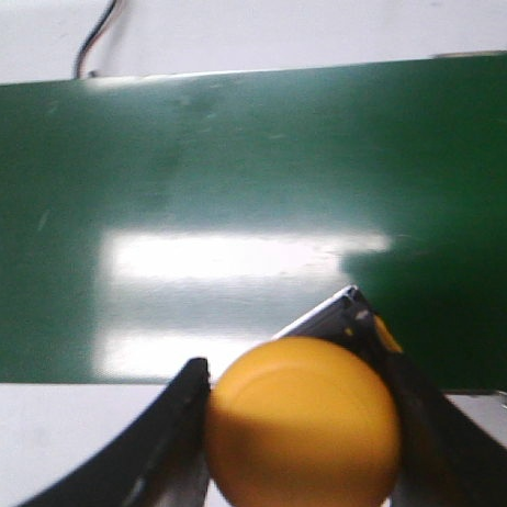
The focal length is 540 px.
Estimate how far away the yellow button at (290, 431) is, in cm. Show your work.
Real size ≈ 3.5 cm
Endpoints: (206, 431), (400, 431)
Size in pixels = 400 - 206 = 194 px
Distance from the camera = focal length × real size / size in pixels = 540 × 3.5 / 194 = 9.7 cm
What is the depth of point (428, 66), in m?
0.242
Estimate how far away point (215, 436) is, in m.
0.096
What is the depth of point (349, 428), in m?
0.093
